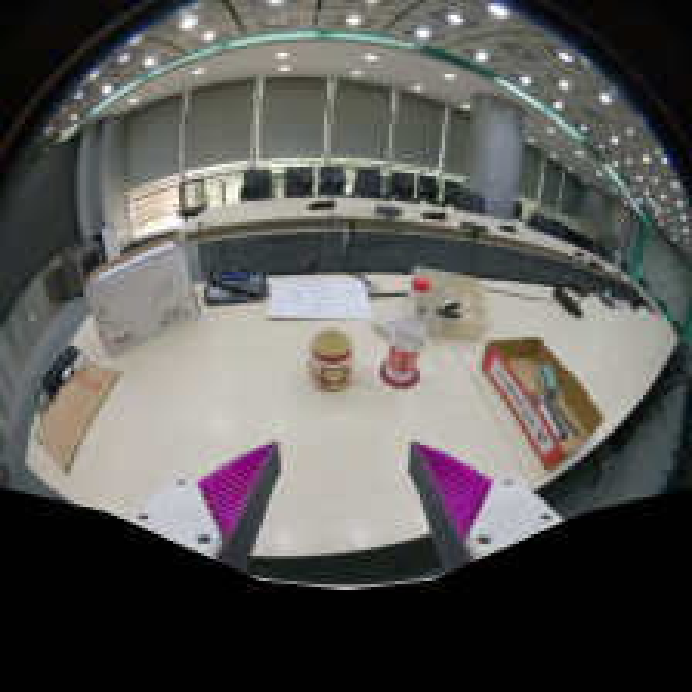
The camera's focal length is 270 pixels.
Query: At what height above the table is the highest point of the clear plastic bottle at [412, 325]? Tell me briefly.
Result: Its top is 219 millimetres up.
